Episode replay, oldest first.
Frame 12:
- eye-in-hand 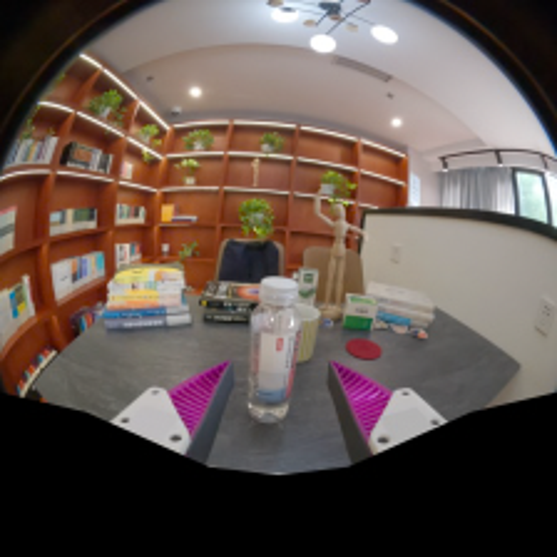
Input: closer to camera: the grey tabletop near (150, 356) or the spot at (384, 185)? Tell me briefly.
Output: Closer: the grey tabletop near (150, 356)
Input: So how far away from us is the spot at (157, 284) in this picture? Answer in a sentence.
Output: That's 0.516 m.
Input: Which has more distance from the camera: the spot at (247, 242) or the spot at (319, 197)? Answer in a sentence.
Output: It's the spot at (247, 242).
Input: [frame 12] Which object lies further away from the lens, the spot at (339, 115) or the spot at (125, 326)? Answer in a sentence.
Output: I think the spot at (339, 115).
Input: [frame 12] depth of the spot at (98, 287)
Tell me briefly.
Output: 1.412 m.
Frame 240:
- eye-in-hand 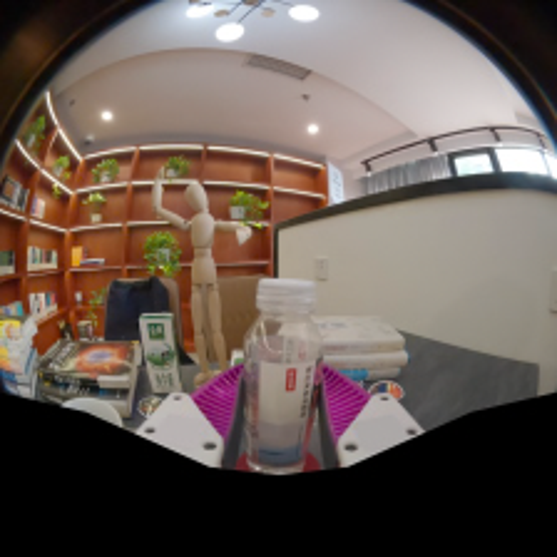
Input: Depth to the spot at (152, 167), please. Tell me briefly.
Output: Depth: 1.908 m.
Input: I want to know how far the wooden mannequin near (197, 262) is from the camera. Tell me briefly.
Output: About 0.296 m.
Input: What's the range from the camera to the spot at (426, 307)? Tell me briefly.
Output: Depth: 0.494 m.
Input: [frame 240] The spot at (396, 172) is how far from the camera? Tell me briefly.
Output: 2.310 m from the camera.
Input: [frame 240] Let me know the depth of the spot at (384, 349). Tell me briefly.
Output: 0.326 m.
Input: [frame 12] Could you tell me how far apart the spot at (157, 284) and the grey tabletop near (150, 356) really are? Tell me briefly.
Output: About 0.231 m.
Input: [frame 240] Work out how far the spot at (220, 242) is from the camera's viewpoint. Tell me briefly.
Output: Roughly 2.326 m.
